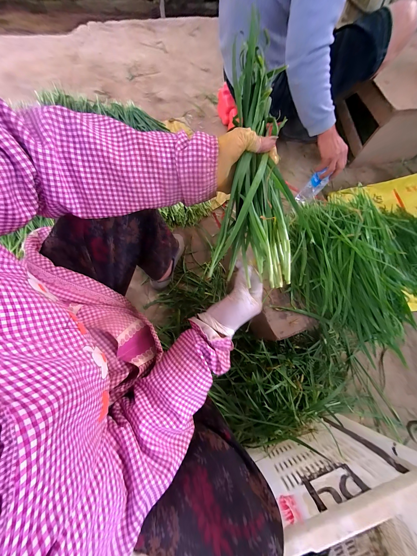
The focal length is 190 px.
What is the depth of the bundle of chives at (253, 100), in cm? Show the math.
Endpoints: (258, 27), (229, 276)
True size ≈ 36.9 cm
Size in the image = √((258 − 229)² + (276 − 27)²) = 251 px
Depth = focal length × true size / size in the image = 190 × 36.9 / 251 = 27.9 cm
